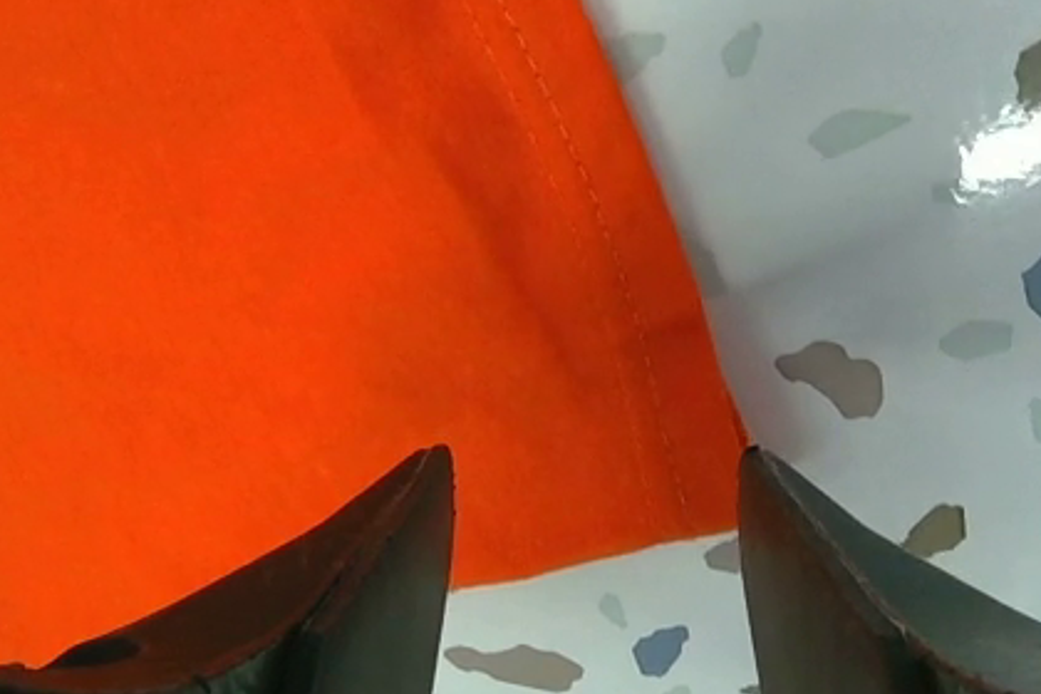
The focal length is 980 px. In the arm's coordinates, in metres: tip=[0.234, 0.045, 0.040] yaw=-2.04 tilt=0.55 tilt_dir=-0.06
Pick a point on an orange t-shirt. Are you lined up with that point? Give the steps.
Orange t-shirt: pixel (221, 177)
Spot straight below the gripper: (637, 386)
Offset right in the image ≈ -0.078 m
Offset up in the image ≈ 0.035 m
Image right, in the arm's axes = (cos(yaw), sin(yaw)) = (cos(-2.04), sin(-2.04)) = (-0.452, -0.892)
Image up, in the arm's axes = (-sin(yaw), cos(yaw)) = (0.892, -0.452)
Move = offset right × image right + offset up × image up = -0.078 × (-0.452, -0.892) + 0.035 × (0.892, -0.452) = (0.066, 0.054) m
Target = tip + move = (0.234, 0.045) + (0.066, 0.054) = (0.300, 0.099) m
Length of the move = √(0.066² + 0.054²) = 0.085 m
Lined up (within 0.02 m)? 0.085 ≥ 0.02, so no
